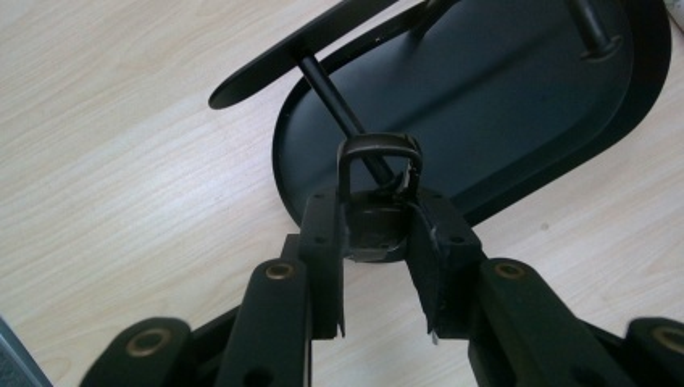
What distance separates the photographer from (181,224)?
0.879 feet

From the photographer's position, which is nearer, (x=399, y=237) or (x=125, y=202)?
(x=399, y=237)

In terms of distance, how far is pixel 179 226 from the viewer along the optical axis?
268mm

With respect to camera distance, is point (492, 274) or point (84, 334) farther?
point (84, 334)

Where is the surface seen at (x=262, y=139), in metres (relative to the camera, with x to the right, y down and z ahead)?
(-0.060, -0.041, 0.263)

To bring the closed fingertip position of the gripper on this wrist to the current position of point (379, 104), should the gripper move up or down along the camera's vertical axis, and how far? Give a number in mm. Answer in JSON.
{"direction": "up", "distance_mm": 75}

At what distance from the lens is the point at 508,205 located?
0.267 meters

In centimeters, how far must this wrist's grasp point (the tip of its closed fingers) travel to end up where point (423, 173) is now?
16.8

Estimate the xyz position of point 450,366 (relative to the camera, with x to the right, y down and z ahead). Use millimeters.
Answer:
(90, 144, 290)

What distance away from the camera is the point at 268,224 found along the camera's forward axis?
0.271 m

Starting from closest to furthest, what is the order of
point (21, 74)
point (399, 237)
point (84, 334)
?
point (399, 237), point (21, 74), point (84, 334)

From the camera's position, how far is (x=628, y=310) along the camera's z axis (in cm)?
29.2

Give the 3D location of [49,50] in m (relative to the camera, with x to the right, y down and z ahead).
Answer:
(-0.211, -0.103, 0.250)

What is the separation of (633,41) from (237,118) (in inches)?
11.95

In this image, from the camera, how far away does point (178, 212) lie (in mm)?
267

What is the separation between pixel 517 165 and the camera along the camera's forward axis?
273 millimetres

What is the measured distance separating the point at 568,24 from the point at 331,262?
0.952ft

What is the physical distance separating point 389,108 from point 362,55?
4.4cm

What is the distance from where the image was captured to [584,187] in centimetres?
27.9

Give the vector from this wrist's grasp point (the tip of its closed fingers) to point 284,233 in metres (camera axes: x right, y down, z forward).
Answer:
(-0.054, 0.023, 0.159)

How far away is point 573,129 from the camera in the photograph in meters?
0.272

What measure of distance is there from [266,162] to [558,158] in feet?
0.741

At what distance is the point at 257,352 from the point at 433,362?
27.9 cm

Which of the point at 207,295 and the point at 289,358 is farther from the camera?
the point at 207,295

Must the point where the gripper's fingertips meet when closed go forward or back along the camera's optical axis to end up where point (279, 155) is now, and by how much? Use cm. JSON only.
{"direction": "forward", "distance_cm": 15.0}

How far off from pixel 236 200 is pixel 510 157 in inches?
8.47

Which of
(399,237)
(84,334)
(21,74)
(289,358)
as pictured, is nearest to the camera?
(289,358)
